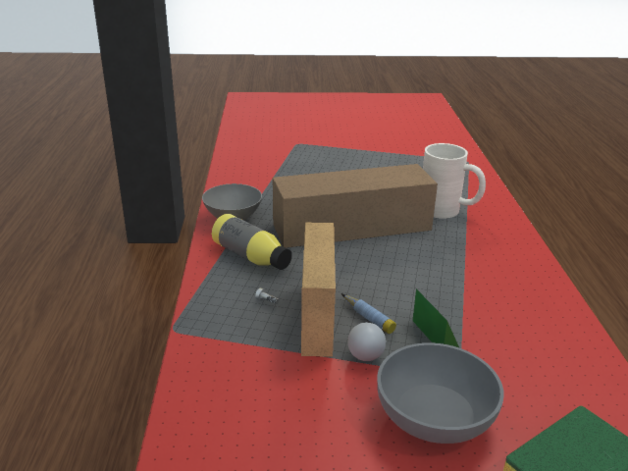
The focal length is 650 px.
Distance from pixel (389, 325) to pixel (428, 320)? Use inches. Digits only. 1.8
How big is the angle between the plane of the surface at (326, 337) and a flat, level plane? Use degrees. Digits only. 90
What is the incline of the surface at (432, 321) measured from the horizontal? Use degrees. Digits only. 90
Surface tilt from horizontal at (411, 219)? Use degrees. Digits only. 90
